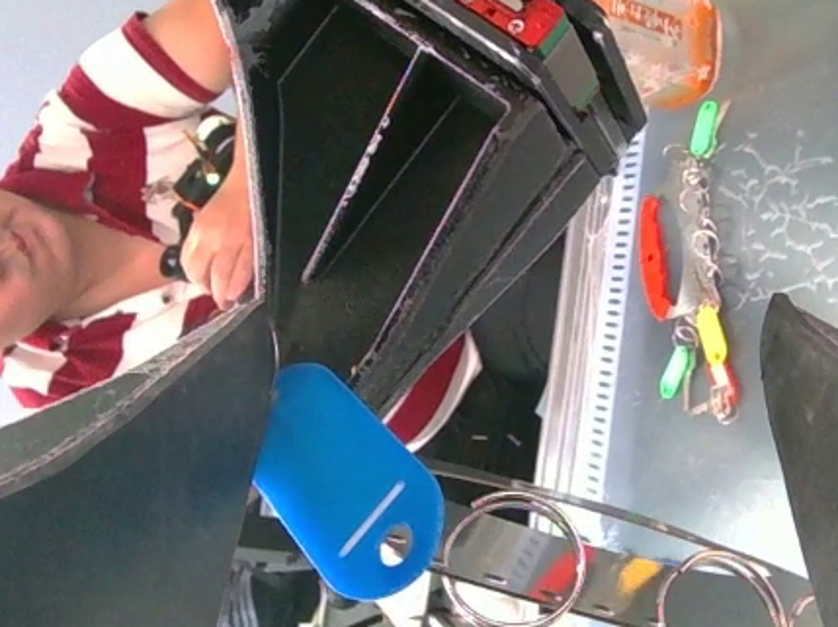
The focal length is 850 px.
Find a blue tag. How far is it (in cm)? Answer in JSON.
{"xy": [348, 481], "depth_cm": 13.0}
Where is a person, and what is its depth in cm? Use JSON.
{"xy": [28, 256], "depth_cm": 83.4}
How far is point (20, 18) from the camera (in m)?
1.77
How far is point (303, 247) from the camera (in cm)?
15.6
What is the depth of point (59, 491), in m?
0.08
